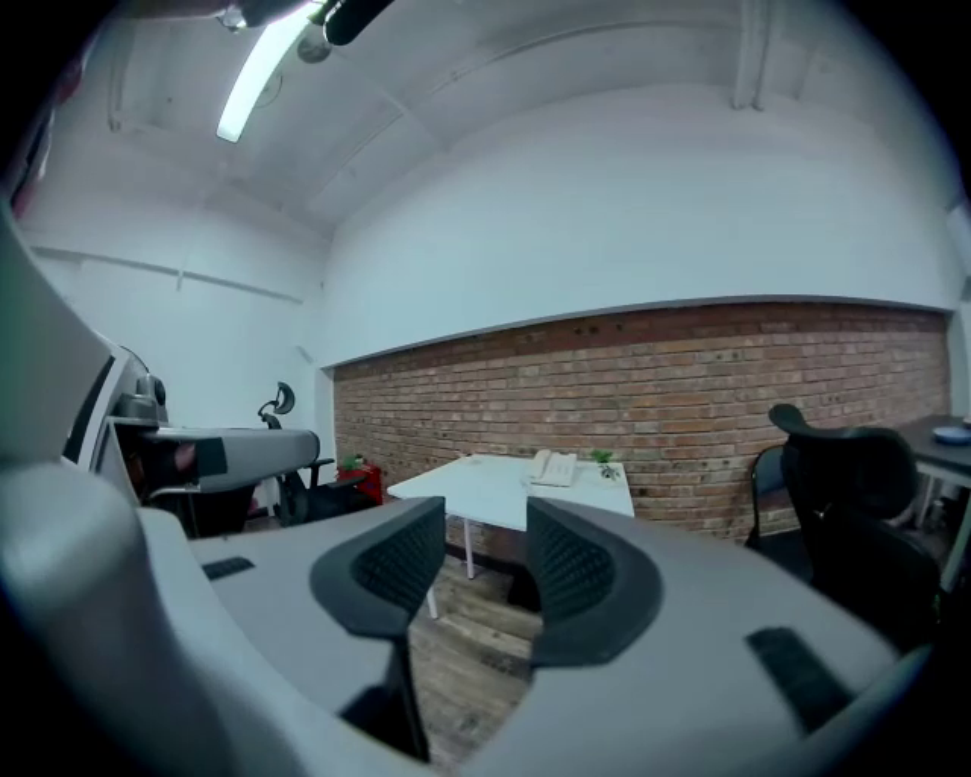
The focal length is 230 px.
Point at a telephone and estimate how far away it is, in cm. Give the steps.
Location: (551, 468)
Opposite edges: (530, 465), (572, 472)
Apparent size = √((572 - 530)² + (472 - 465)²) = 43 px
Real size ≈ 15.6 cm
Depth = focal length · real size / apparent size = 230 · 15.6 / 43 = 83.4 cm
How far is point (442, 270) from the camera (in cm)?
126.8
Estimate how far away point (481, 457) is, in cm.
118.0
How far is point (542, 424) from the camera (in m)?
1.091
